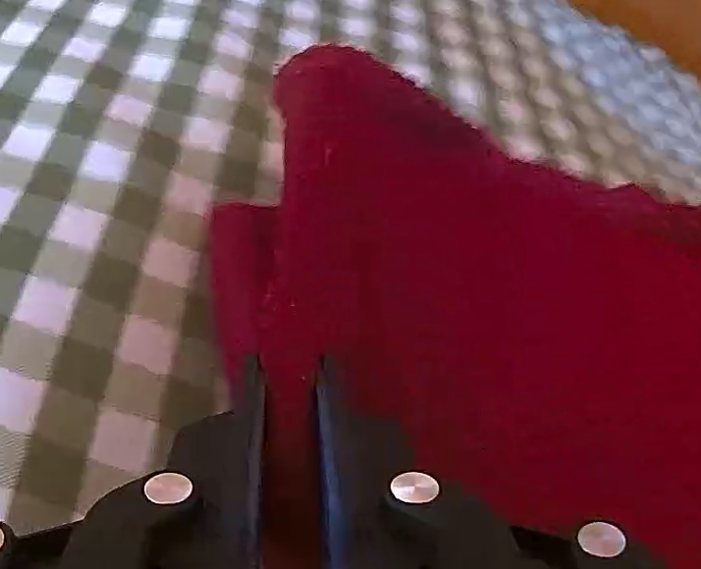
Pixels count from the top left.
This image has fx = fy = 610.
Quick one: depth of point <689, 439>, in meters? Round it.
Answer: 0.19
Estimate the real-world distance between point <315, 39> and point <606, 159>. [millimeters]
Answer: 171
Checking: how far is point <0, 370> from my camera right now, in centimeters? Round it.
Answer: 13
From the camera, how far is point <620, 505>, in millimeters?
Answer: 163
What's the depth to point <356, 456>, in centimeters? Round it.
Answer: 9
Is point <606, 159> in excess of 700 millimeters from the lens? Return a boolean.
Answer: False
